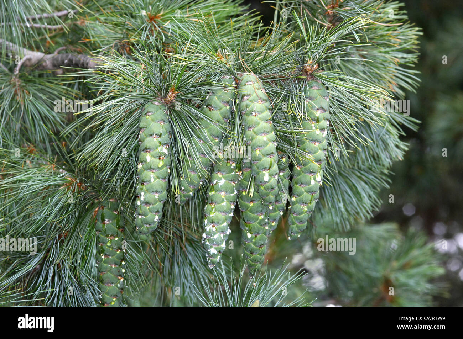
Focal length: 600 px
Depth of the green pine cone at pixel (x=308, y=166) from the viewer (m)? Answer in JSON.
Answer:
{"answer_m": 0.621}
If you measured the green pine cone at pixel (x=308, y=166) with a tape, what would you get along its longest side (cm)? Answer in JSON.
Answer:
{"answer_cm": 16.5}
